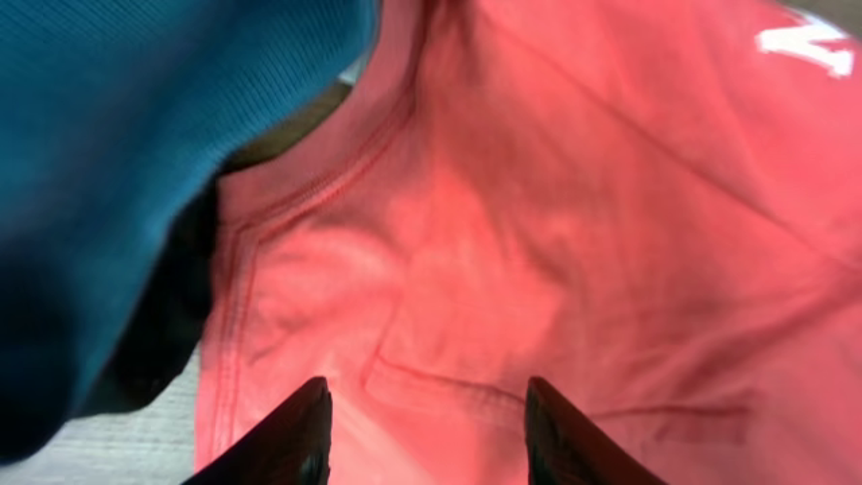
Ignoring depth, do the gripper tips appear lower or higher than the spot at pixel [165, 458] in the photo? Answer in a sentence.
The gripper tips are higher in the photo.
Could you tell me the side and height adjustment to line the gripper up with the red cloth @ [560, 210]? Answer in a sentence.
Shift it 0.054m right and 0.005m up.
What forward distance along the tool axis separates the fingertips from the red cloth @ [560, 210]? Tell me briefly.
0.098m from the fingertips.
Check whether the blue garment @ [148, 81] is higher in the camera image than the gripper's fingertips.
Yes.
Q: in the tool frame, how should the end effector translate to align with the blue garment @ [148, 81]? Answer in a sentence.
It needs 0.047m left and 0.065m up.
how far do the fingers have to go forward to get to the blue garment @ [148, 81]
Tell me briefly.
Roughly 0.006m.
